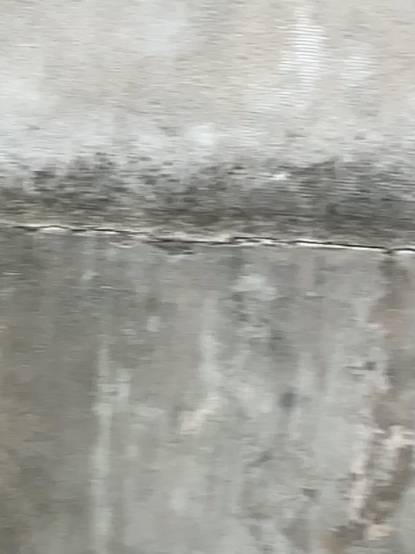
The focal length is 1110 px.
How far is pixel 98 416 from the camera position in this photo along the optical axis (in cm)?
149

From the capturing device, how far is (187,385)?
58.0 inches

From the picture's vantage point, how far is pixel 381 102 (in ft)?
4.77

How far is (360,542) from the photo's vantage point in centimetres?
147

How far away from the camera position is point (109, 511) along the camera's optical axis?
1.50m

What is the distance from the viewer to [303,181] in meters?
1.46

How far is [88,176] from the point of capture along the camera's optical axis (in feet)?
4.86

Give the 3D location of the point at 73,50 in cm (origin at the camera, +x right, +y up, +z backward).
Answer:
(-18, 30, -148)

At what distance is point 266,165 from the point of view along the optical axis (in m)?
1.47

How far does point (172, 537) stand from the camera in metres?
1.49

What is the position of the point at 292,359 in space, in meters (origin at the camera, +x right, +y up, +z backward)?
(0.11, -0.11, -1.46)

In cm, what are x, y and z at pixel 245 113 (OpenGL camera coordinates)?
(5, 22, -147)
